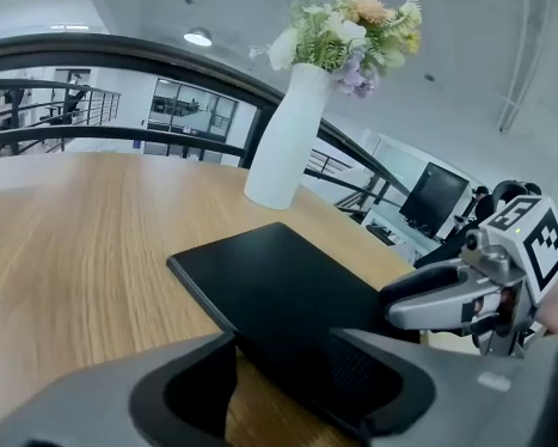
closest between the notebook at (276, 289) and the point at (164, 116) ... the notebook at (276, 289)
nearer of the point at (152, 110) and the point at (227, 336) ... the point at (227, 336)
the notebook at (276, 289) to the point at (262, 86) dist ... 0.61 m
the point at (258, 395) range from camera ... 0.07 m
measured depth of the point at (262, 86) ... 0.50 m
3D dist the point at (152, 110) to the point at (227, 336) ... 6.82 m
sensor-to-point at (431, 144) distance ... 3.06 m
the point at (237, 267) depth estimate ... 0.12 m
